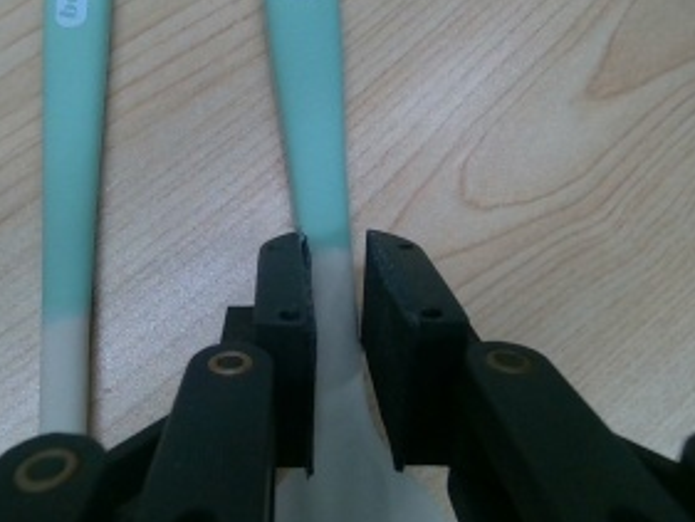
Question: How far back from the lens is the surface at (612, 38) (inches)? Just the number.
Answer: 5.5

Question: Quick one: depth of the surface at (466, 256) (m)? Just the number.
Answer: 0.122

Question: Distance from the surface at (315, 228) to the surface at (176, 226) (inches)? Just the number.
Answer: 1.3

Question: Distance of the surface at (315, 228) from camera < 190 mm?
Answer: yes

